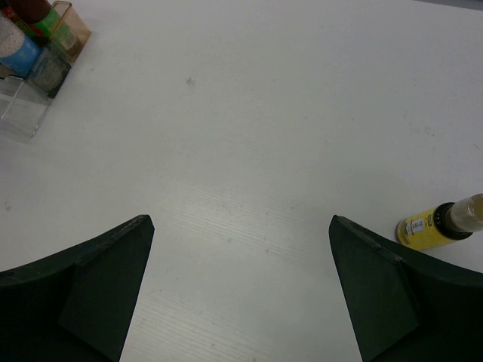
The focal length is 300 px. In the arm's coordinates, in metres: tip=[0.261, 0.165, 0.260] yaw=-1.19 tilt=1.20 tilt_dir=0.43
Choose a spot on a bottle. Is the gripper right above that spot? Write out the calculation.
Bottle: pixel (450, 222)
Spot straight below the gripper: (267, 260)
Gap right in the image ≈ 0.175 m
Gap up in the image ≈ 0.023 m
Image right, in the arm's axes = (cos(yaw), sin(yaw)) = (cos(-1.19), sin(-1.19)) = (0.372, -0.928)
Image up, in the arm's axes = (-sin(yaw), cos(yaw)) = (0.928, 0.372)
Move = gap right * image right + gap up * image up = 0.175 * (0.372, -0.928) + 0.023 * (0.928, 0.372) = (0.086, -0.154) m
New position = tip + move = (0.261, 0.165) + (0.086, -0.154) = (0.347, 0.011) m
Length of the move = sqrt(0.086^2 + (-0.154)^2) = 0.176 m
Lined up (within 0.02 m)? 0.176 >= 0.02, so no
